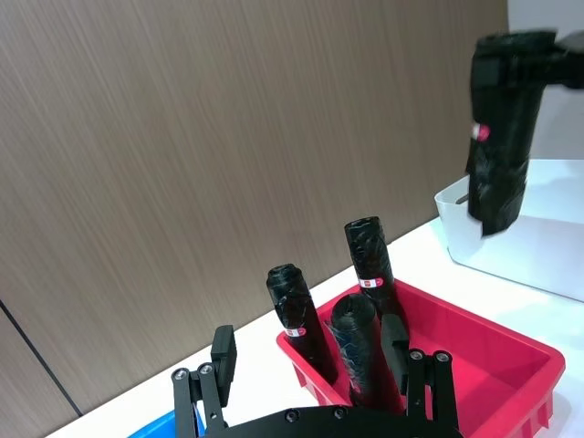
- the spot at pixel (322, 250) or the spot at pixel (489, 186) farther away: The spot at pixel (322, 250).
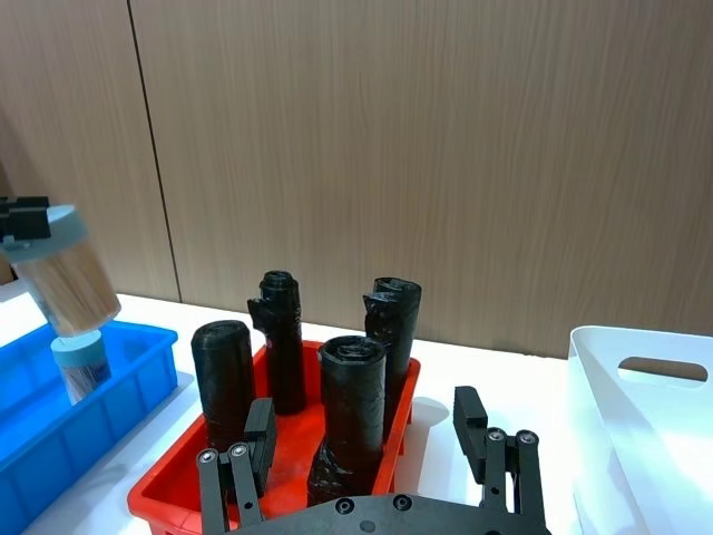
- the spot at pixel (234, 93) or the spot at pixel (401, 515) farther away: The spot at pixel (234, 93).
